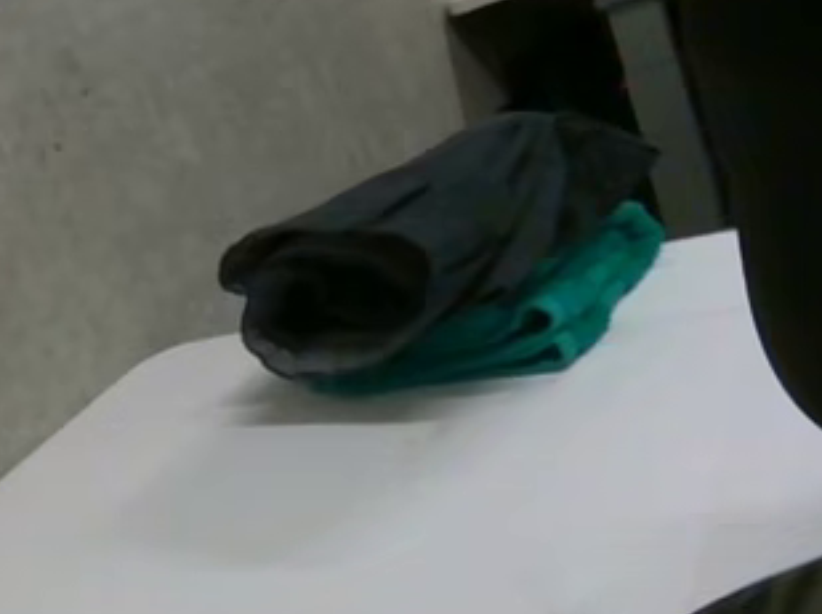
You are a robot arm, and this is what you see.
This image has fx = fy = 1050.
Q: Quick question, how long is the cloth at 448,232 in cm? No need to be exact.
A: Around 27cm.
